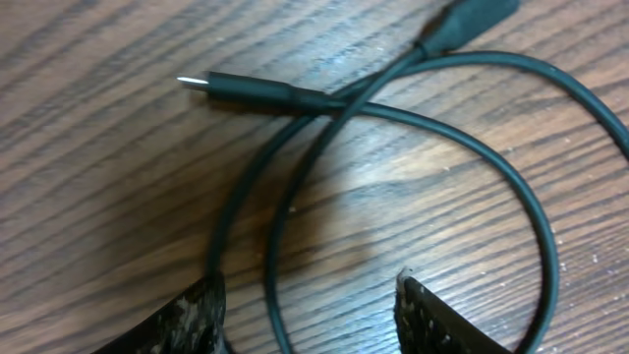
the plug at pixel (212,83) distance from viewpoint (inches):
3.7
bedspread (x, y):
No bedspread visible
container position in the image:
Container not found
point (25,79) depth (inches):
3.8
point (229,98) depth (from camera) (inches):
3.8
